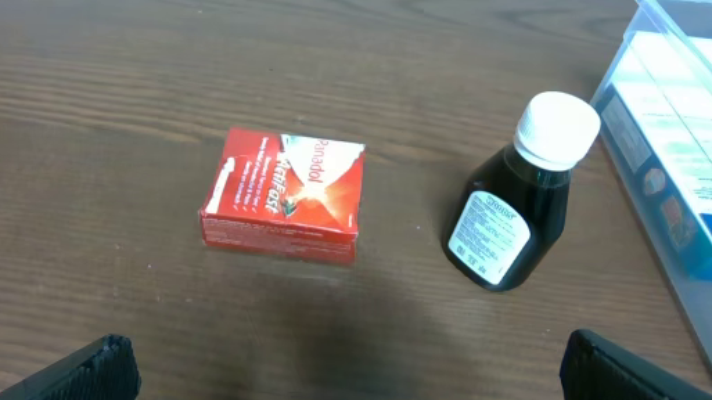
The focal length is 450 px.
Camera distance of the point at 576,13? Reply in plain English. The distance from the camera to the point at 576,13 is 513 mm.
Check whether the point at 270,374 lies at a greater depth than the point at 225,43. no
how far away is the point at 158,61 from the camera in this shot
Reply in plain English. Seen from the camera, the point at 158,61 lies at a depth of 368 mm.
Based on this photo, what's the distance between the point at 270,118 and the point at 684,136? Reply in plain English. Measured point to point, the point at 270,118 and the point at 684,136 are 284 mm apart.
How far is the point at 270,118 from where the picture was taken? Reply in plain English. The point at 270,118 has a depth from the camera of 336 mm.
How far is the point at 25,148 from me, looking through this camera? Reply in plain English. The estimated depth of the point at 25,148 from the camera is 288 mm.
